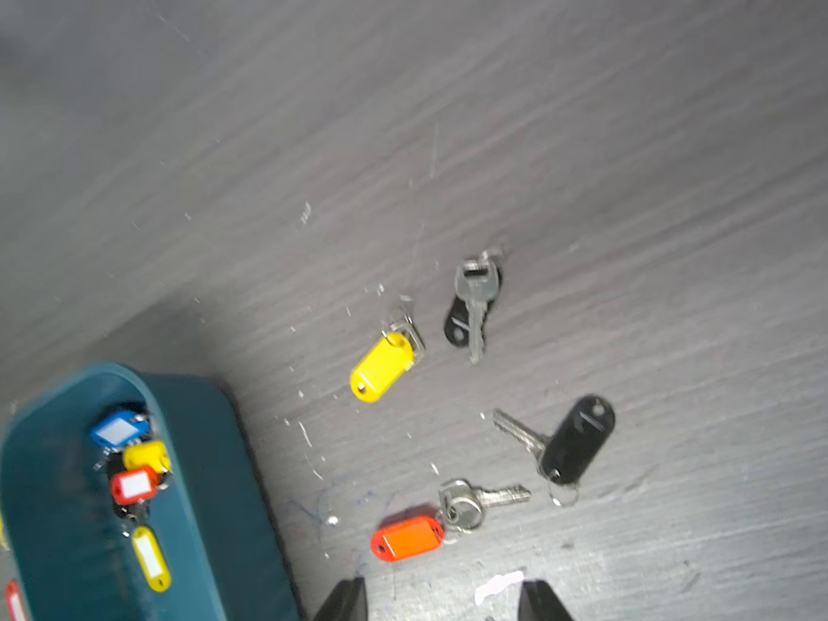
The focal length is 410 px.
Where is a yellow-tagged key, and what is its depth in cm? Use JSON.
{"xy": [392, 356], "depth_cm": 24.9}
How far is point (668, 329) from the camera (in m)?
0.208
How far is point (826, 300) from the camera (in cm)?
18.7
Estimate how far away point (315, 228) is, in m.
0.272
